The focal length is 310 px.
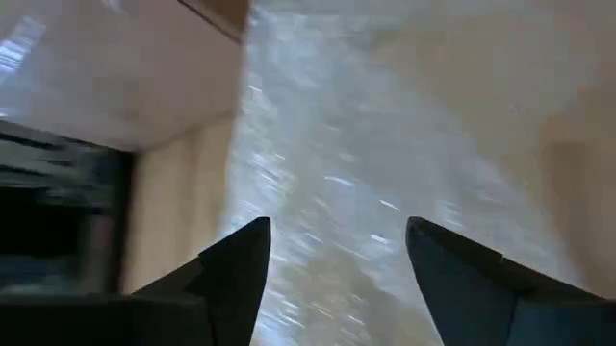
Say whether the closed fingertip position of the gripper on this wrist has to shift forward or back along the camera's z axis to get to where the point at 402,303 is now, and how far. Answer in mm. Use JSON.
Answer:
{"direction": "forward", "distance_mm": 83}

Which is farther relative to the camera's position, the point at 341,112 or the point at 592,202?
the point at 341,112

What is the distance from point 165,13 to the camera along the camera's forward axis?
18.7 cm

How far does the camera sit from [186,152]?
1.208 feet

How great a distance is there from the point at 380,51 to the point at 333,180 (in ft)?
0.349

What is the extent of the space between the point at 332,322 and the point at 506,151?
15.6 cm

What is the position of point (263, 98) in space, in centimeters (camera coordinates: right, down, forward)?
(-4.3, -7.1, 28.5)

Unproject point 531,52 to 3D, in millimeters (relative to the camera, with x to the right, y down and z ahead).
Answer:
(129, -73, 180)

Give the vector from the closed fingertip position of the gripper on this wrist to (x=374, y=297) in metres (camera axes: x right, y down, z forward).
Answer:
(0.032, 0.060, 0.094)

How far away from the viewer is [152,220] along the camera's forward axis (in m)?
0.384

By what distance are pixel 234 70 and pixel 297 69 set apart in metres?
0.060

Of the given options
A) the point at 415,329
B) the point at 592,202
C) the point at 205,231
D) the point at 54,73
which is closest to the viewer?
the point at 592,202

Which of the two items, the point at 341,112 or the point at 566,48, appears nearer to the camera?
the point at 566,48

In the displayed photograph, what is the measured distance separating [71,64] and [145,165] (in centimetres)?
20.8

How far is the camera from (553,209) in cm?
15.9

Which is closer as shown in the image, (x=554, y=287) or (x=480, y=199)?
(x=554, y=287)

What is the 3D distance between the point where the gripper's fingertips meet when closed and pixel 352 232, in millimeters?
114

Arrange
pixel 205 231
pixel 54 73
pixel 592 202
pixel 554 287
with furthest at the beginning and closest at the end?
pixel 205 231
pixel 54 73
pixel 592 202
pixel 554 287

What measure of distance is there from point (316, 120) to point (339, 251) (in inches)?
4.25

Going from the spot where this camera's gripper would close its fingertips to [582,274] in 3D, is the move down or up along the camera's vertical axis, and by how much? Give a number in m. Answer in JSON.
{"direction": "down", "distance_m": 0.028}

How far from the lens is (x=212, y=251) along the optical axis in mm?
76

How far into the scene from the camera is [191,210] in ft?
1.118

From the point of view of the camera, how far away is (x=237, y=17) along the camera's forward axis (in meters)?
0.202

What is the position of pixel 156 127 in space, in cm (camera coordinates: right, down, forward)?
(-16.3, -5.2, 32.7)

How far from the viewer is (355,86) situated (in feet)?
0.810

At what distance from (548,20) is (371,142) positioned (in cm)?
12.5

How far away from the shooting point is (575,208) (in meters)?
0.154
